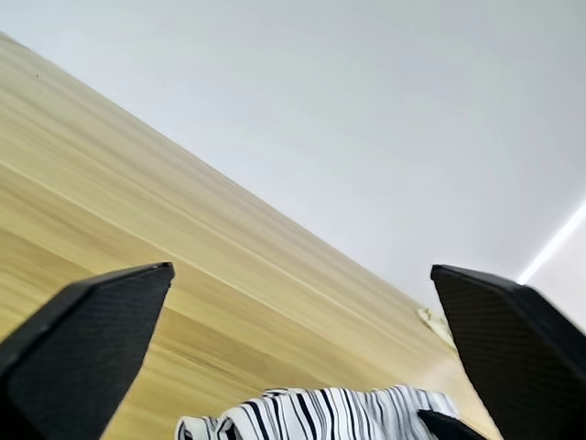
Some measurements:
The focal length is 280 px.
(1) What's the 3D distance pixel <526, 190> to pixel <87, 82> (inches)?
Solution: Straight line: 40.2 inches.
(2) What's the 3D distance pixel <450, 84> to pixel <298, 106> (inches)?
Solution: Straight line: 13.2 inches.
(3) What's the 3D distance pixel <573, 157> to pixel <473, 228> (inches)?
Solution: Straight line: 11.5 inches.
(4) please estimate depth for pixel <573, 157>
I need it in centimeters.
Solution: Approximately 70.1 centimeters.
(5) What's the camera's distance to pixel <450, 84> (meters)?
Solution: The depth is 0.600 meters.
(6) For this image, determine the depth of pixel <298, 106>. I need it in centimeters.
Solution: Pixel <298, 106> sits about 56.7 centimeters away.
